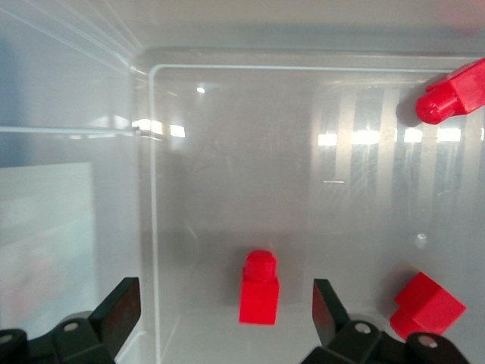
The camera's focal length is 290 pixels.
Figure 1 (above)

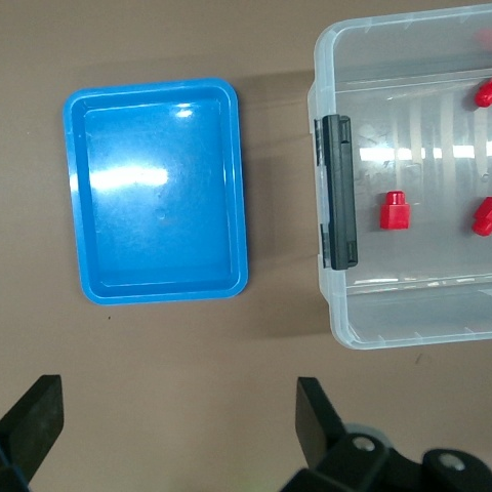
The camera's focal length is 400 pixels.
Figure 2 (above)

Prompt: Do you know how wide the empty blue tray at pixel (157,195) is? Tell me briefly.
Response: I'd estimate 266mm.

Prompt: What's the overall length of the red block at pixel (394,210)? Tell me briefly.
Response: around 59mm

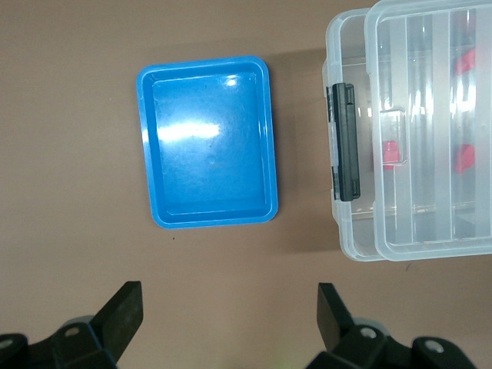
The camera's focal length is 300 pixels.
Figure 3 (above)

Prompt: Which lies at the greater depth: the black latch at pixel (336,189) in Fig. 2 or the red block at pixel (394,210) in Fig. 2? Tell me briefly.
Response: The red block lies farther out.

